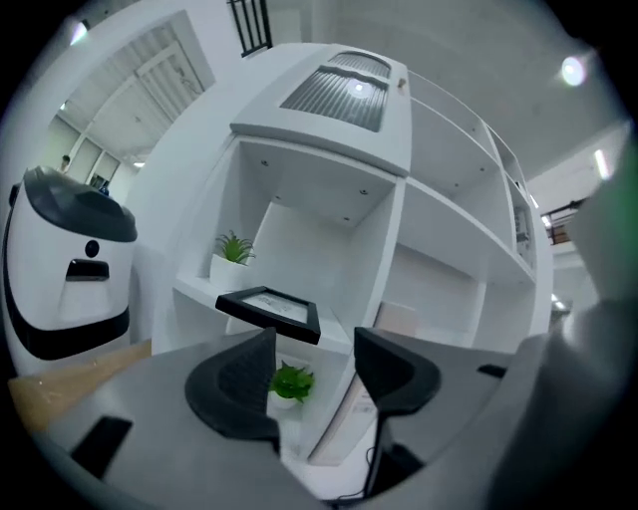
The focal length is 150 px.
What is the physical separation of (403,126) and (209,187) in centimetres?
34.6

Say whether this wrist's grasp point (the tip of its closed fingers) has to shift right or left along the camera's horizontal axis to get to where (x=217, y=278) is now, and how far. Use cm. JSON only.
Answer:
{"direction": "left", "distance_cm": 16.5}

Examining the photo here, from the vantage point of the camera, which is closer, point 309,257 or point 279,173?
point 279,173

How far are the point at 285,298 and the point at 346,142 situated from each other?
27.1 cm

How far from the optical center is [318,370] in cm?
25.9

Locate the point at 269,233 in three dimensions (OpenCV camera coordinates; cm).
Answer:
(-14.6, -6.3, 43.5)

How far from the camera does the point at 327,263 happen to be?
0.436m

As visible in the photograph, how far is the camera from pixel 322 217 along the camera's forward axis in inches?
17.69

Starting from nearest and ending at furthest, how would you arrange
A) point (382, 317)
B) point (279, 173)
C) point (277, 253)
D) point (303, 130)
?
point (382, 317) → point (303, 130) → point (279, 173) → point (277, 253)

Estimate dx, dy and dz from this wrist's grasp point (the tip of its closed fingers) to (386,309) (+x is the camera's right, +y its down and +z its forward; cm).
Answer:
(7.1, 1.1, 5.2)

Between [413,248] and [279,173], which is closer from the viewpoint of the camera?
[279,173]

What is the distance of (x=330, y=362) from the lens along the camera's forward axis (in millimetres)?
216

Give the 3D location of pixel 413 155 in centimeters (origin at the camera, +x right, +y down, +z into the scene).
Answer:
(33.4, -34.9, 42.3)

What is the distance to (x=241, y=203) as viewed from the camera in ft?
0.916

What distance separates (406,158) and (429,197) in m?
0.076

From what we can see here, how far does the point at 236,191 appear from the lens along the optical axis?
0.248m

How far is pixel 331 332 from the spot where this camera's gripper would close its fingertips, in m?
0.094

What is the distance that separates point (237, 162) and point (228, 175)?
1.18 inches

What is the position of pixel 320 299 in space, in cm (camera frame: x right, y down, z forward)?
(0.6, 12.8, 42.0)

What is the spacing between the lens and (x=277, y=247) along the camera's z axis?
43.3 centimetres

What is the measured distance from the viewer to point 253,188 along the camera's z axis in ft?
0.982

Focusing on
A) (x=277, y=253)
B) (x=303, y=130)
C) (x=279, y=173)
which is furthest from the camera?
(x=277, y=253)

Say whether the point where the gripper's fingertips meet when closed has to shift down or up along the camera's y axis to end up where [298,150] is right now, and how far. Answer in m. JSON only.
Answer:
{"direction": "up", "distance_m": 0.208}

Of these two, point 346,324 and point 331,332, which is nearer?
point 331,332

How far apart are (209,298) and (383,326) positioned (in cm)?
21.3

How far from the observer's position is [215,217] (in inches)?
8.59

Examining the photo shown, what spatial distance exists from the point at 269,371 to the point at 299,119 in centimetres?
30.7
